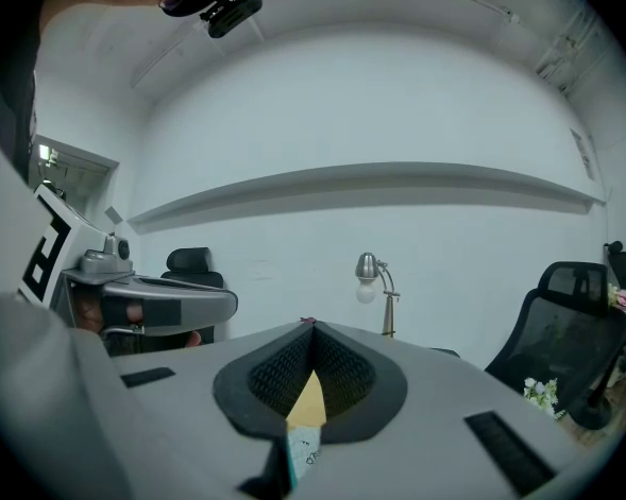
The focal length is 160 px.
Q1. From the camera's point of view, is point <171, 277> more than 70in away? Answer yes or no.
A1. no

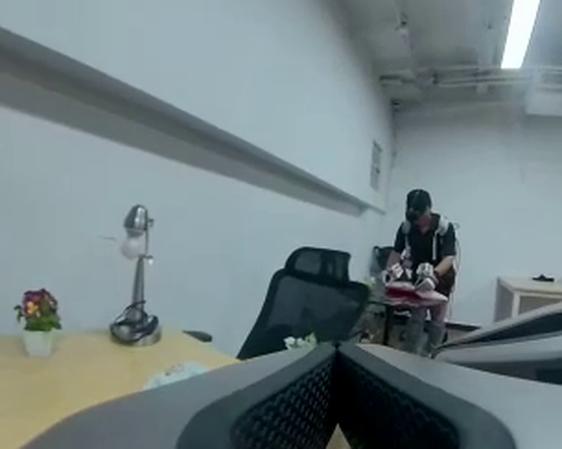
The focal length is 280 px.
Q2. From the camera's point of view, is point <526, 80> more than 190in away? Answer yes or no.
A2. no

